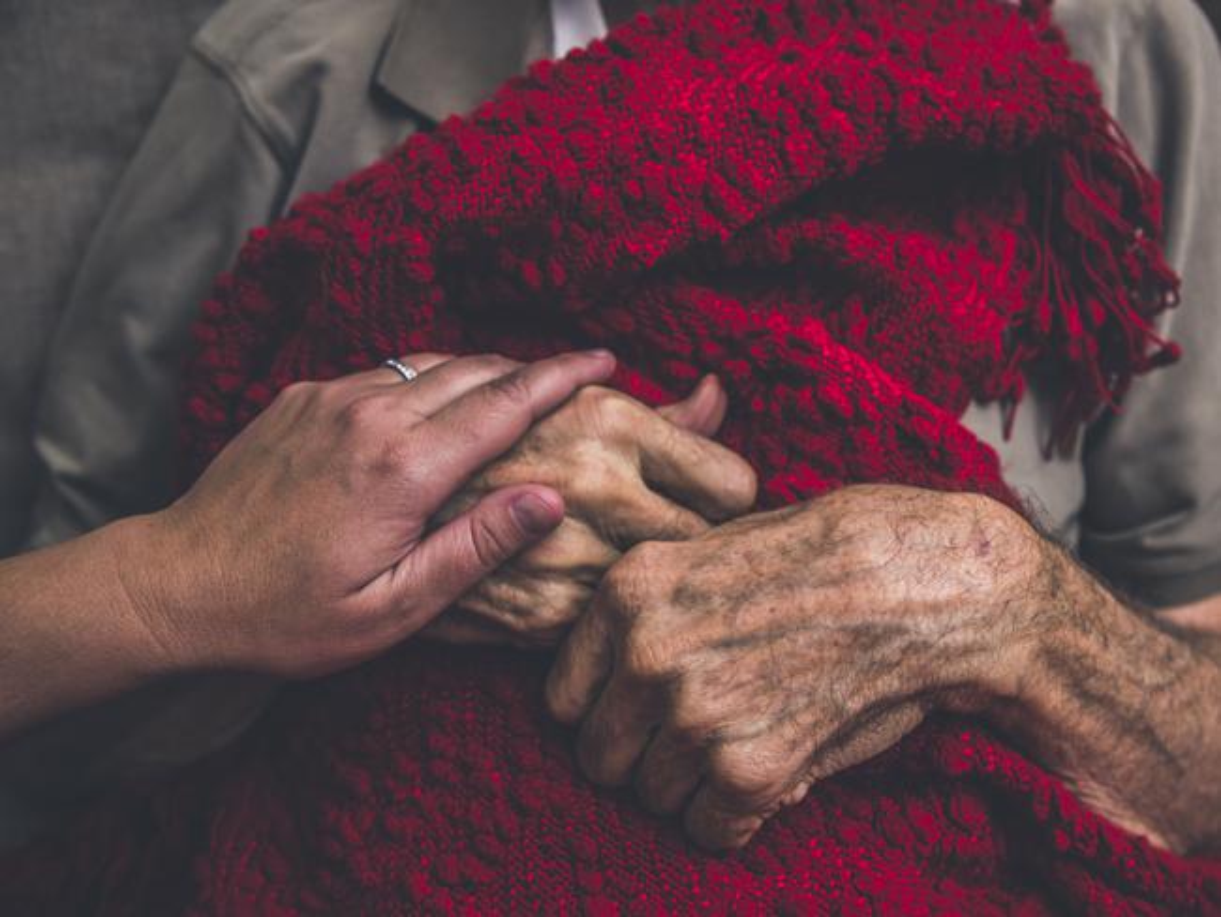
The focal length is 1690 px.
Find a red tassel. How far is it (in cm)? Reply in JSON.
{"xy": [1099, 277], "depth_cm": 70.3}
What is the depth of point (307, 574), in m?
0.604
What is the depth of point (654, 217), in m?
0.636
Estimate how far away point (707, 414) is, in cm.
65.2
